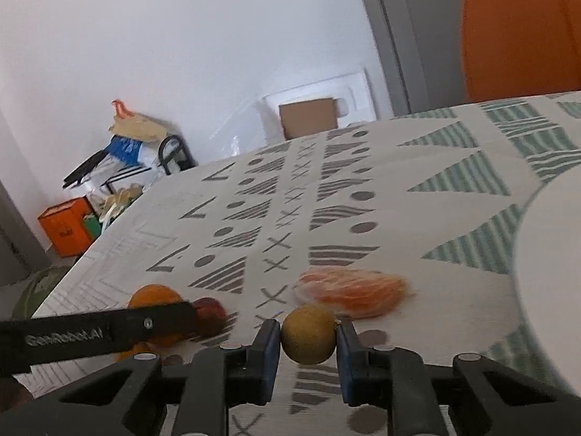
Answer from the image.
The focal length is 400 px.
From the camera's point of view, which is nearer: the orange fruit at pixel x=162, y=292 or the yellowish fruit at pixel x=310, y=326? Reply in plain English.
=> The yellowish fruit is closer.
